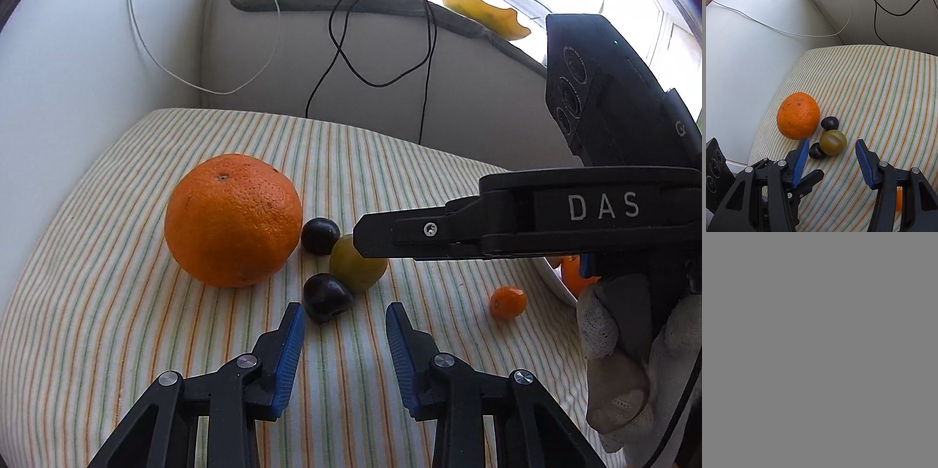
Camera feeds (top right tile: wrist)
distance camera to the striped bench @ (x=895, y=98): 12.3 cm
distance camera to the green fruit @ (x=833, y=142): 13.3 cm
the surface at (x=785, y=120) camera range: 15.3 cm
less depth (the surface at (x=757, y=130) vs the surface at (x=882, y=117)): the surface at (x=882, y=117)
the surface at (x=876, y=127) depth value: 12.7 cm
